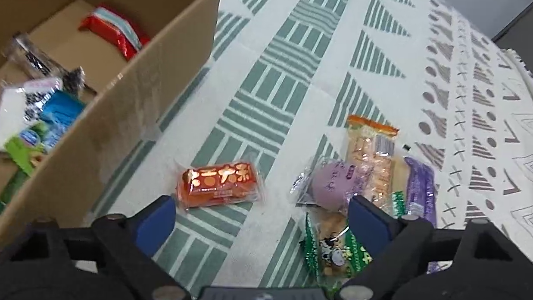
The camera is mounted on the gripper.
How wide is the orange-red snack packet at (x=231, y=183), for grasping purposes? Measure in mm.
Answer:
Approx. 27 mm
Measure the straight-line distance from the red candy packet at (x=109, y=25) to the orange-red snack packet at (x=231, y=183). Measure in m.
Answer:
Approx. 0.164 m
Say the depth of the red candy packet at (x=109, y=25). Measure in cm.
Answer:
Approx. 23.8 cm
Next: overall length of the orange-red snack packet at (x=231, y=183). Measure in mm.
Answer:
Approx. 58 mm
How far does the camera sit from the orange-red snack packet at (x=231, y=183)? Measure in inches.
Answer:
Approx. 8.4 in
